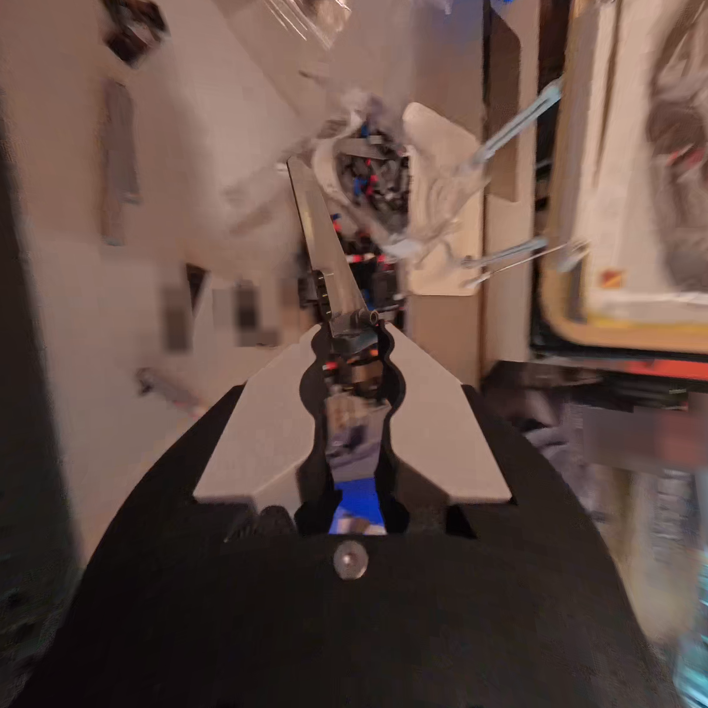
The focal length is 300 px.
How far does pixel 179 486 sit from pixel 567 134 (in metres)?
0.364

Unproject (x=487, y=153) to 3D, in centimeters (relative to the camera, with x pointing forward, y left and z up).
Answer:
(39.0, -17.5, 26.2)

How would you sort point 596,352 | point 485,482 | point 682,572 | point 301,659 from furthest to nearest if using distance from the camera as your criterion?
point 596,352 > point 682,572 > point 485,482 > point 301,659

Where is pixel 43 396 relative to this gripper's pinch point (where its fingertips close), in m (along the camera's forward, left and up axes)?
(0.026, 0.187, -0.040)

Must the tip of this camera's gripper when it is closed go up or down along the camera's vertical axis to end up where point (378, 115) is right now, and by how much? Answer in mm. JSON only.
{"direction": "up", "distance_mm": 239}

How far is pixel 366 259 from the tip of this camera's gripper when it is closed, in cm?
14.3

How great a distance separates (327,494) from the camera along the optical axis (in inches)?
11.67

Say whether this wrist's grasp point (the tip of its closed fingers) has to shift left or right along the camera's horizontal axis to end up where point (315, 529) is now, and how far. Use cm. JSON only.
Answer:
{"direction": "left", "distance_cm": 3.6}

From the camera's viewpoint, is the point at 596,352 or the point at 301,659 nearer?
the point at 301,659

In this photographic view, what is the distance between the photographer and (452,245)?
1.374 feet

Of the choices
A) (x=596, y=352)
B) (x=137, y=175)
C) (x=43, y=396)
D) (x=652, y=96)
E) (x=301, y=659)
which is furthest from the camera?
(x=596, y=352)

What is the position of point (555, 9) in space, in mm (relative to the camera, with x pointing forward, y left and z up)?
(1433, -974, 1661)

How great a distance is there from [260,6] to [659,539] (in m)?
0.668

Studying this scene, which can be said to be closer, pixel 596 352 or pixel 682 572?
pixel 682 572

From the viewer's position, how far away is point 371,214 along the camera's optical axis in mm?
319

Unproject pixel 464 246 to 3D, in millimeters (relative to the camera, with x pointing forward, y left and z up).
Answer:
(437, -162, 158)

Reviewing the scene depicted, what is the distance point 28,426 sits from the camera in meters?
0.171

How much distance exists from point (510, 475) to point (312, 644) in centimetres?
5.0

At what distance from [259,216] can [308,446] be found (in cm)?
24.5

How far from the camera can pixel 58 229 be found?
0.185 meters

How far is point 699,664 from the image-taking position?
1995 millimetres

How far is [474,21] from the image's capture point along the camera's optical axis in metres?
0.417

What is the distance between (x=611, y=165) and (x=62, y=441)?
17.73 inches

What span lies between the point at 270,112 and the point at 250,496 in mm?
314

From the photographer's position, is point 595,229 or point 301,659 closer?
point 301,659

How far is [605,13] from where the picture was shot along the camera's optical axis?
230 mm

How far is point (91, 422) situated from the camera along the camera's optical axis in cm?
20.2
